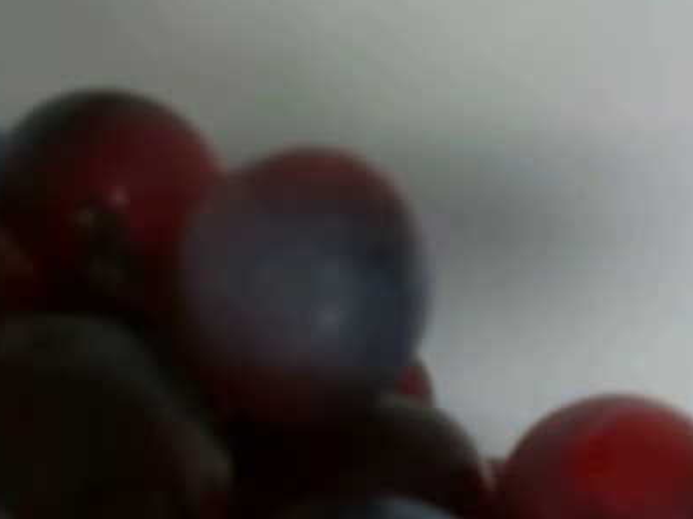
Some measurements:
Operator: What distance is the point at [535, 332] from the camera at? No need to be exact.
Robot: 0.17 m from the camera.
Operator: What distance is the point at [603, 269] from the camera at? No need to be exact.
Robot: 0.17 m from the camera.
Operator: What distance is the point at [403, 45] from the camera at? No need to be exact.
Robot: 0.17 m from the camera.
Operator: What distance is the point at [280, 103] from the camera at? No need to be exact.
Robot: 0.17 m from the camera.
